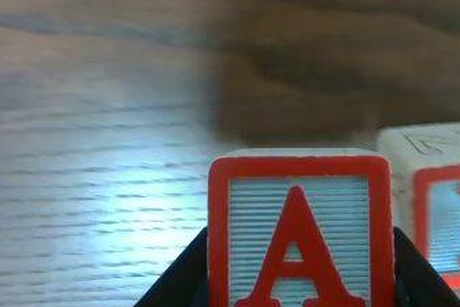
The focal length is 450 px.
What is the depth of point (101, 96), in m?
0.117
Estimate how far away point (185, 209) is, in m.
0.124
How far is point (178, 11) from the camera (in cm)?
11.4
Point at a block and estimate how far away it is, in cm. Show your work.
Pixel: (301, 265)
Endpoints: (208, 243), (392, 243)
Size in the image = 392 - 208 = 184 px
Real size ≈ 3.0 cm
Distance = focal length · real size / size in the image = 450 · 3.0 / 184 = 7.3 cm
